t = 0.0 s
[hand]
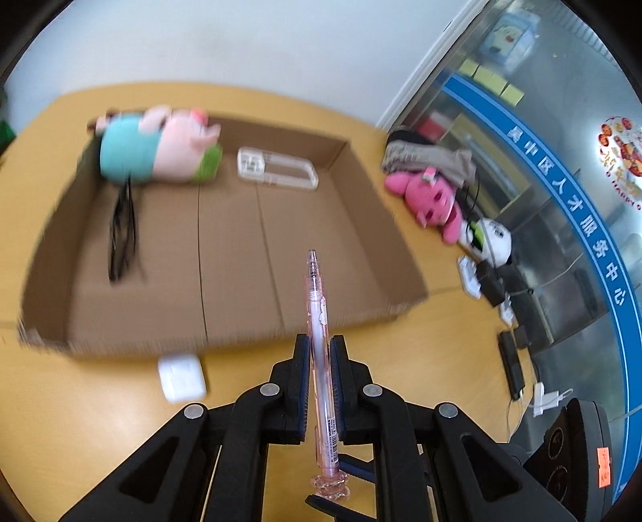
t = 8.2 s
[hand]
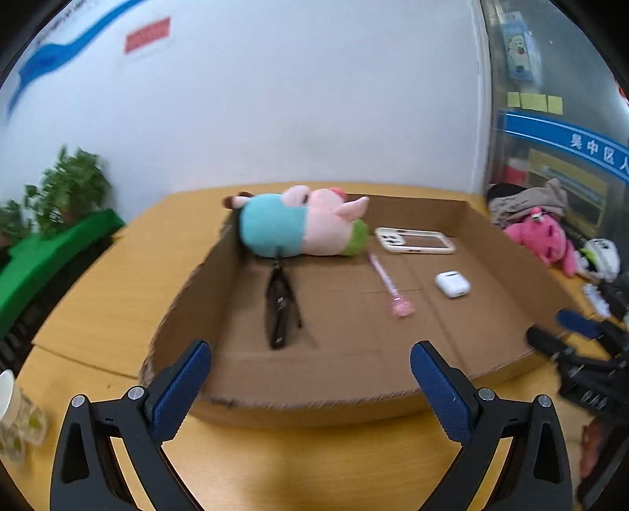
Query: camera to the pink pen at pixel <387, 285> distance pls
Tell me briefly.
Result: Estimated at 30.3cm.
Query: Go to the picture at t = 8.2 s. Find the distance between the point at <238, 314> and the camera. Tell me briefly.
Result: Maybe 26.4cm.
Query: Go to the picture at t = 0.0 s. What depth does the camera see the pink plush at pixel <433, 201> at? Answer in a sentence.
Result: That's 50.3cm.
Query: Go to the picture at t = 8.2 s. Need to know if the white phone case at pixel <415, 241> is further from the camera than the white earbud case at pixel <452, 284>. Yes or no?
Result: Yes.
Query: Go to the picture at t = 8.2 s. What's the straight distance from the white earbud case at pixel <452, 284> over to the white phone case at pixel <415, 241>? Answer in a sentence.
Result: That's roughly 15.0cm.
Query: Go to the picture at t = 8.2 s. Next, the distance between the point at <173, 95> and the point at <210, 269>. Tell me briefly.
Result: Approximately 84.3cm.
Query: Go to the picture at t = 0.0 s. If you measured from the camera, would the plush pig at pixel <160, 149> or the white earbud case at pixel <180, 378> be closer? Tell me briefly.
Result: Closer: the white earbud case
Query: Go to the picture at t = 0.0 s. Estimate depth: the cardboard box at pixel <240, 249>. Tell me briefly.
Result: 29.9cm from the camera.
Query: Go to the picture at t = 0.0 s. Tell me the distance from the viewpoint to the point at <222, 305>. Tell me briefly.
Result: Around 25.3cm.
